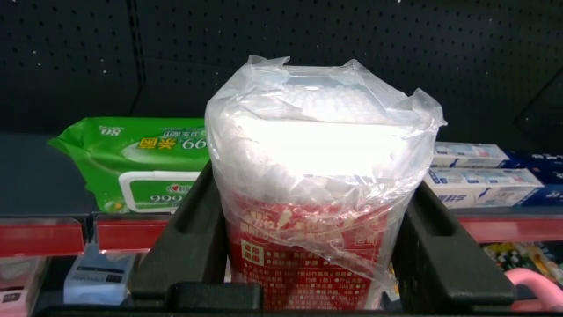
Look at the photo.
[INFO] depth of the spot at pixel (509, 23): 55 cm.
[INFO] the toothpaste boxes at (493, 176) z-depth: 43 cm.
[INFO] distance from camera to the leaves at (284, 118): No leaves visible.
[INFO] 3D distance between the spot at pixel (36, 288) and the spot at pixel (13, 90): 41 cm.
